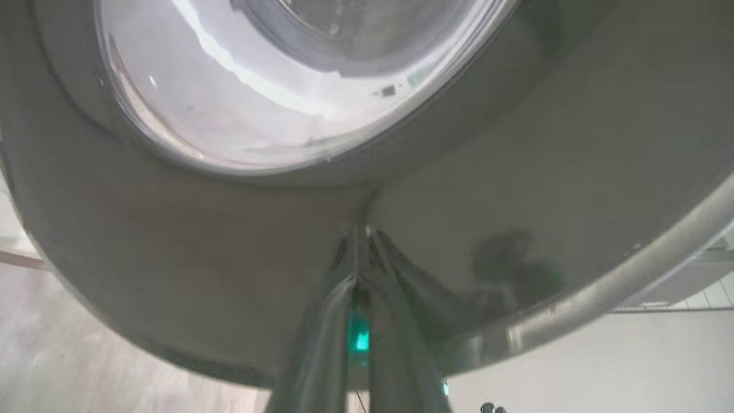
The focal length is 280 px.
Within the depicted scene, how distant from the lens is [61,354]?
1.359 feet

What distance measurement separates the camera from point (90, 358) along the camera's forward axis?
0.456m

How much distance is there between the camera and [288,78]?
48.0 cm

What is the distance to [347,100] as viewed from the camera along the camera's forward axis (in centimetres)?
49.6

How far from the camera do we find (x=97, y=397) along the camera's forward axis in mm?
460

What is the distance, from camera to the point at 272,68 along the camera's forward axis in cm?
46.6

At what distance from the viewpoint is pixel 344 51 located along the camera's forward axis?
1.524 feet
